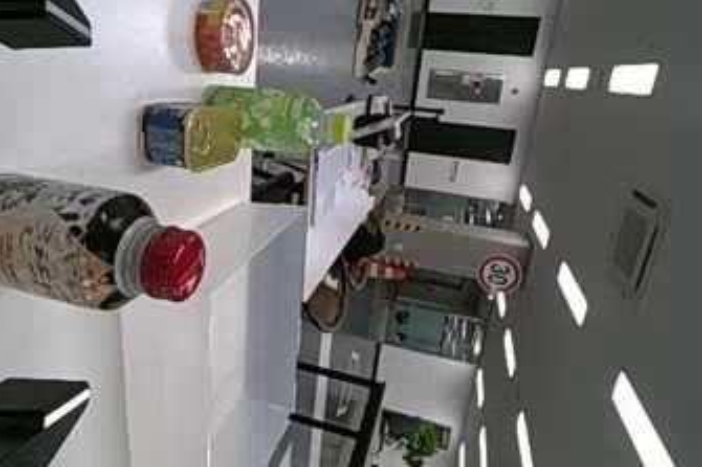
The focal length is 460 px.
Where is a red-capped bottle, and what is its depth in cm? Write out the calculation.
Position in the image: (59, 239)
Opposite edges: (68, 302), (88, 186)
Span in the image = √((88 − 68)² + (302 − 186)²) = 118 px
Physical span ≈ 6.0 cm
Distance = focal length × physical span / span in the image = 460 × 6.0 / 118 = 23.4 cm
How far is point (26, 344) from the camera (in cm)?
30.5
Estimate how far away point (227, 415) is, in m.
0.668
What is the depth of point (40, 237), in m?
0.221
